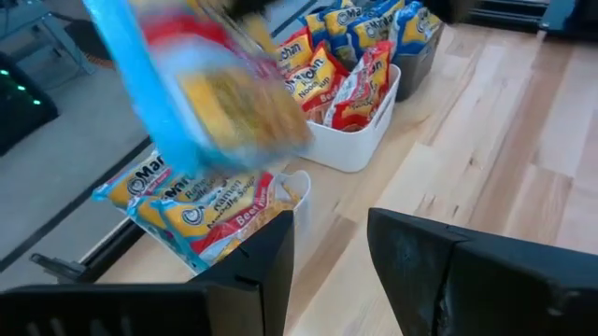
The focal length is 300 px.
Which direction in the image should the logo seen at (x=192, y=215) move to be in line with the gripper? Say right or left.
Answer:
right
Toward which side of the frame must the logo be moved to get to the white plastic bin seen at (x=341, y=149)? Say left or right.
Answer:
right
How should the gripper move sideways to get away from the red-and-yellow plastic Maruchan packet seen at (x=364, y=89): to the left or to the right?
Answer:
left
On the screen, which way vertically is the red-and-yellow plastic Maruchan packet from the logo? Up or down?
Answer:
up
